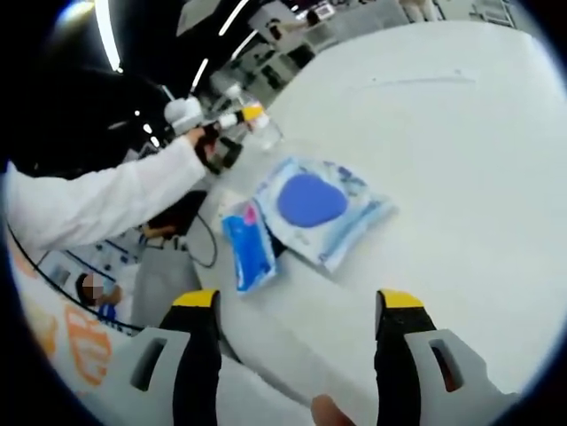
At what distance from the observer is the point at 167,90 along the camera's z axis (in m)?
0.438

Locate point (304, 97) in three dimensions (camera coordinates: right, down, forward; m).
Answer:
(0.034, -0.347, 0.518)

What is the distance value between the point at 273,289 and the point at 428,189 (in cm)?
23.1

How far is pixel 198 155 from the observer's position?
1.152 feet

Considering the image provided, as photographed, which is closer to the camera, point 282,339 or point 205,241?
point 282,339

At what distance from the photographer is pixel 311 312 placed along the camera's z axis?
18.8cm

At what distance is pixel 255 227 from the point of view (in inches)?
10.72

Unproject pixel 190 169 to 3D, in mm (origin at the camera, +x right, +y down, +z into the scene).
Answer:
(-198, -73, 319)

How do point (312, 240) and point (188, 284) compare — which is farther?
point (188, 284)

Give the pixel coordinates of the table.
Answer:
[461, 160]

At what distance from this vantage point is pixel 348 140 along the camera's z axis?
0.938ft

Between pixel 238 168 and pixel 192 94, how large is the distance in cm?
446.1

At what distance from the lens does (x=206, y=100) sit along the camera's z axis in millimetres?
3629

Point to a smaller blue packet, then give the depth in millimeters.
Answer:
(247, 255), 253 millimeters

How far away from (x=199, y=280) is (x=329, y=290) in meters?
0.351

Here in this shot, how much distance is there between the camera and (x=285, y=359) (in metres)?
0.172

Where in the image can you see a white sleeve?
(98, 203)

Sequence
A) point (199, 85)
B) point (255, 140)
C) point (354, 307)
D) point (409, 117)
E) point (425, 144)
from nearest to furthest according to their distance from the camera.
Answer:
1. point (354, 307)
2. point (425, 144)
3. point (409, 117)
4. point (255, 140)
5. point (199, 85)

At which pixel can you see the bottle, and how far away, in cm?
[262, 131], 37.6 cm

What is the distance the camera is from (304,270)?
0.225 metres

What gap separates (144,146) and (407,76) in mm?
4452
